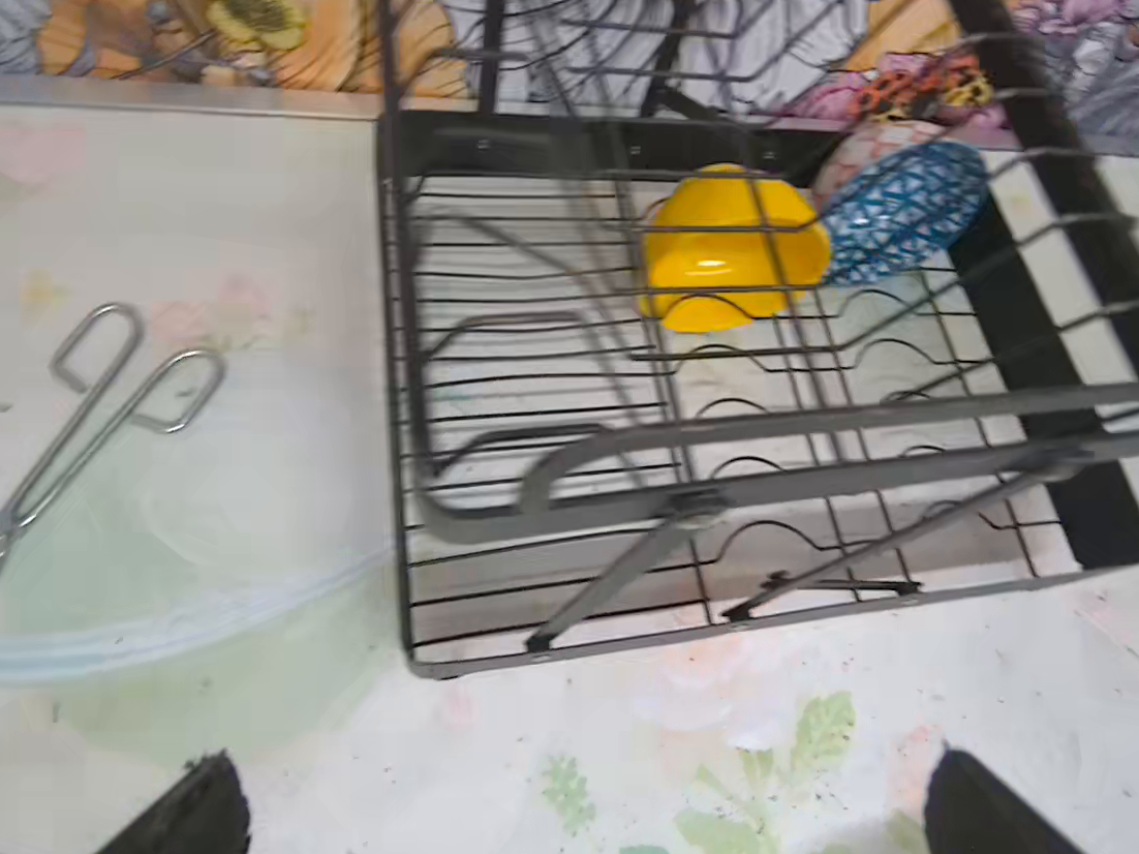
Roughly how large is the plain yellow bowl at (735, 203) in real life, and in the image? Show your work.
Real size ~ 10.7 cm
Edge pixels: (644, 245), (830, 254)
Size in pixels = sqrt((830 - 644)**2 + (254 - 245)**2) = 186 px
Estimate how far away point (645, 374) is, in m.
0.43
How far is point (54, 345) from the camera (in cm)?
36.3
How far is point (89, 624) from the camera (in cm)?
31.8
